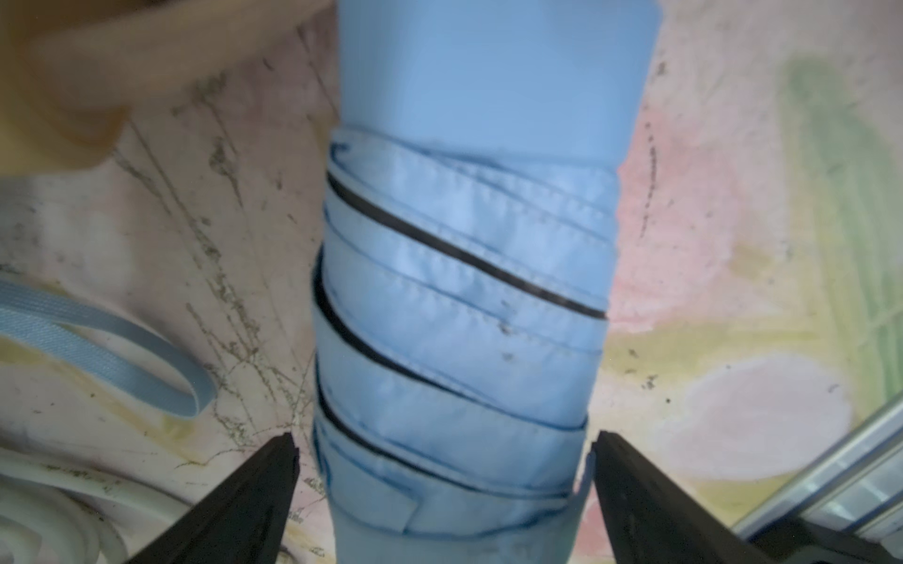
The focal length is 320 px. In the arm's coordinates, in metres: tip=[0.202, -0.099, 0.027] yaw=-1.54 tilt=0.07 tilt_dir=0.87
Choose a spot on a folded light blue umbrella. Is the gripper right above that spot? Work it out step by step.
Folded light blue umbrella: pixel (464, 293)
Spot straight below the gripper: (445, 453)
Offset right in the image: about 0.005 m
Offset up in the image: about 0.059 m
Image right, in the arm's axes = (cos(yaw), sin(yaw)) = (cos(-1.54), sin(-1.54)) = (0.031, -1.000)
Image up, in the arm's axes = (-sin(yaw), cos(yaw)) = (1.000, 0.031)
Move = offset right * image right + offset up * image up = 0.005 * (0.031, -1.000) + 0.059 * (1.000, 0.031) = (0.059, -0.003) m
Target = tip + move = (0.202, -0.099) + (0.059, -0.003) = (0.261, -0.102) m
Length of the move = sqrt(0.059^2 + (-0.003)^2) = 0.059 m
Lined up (within 0.02 m)? 0.059 >= 0.02, so no
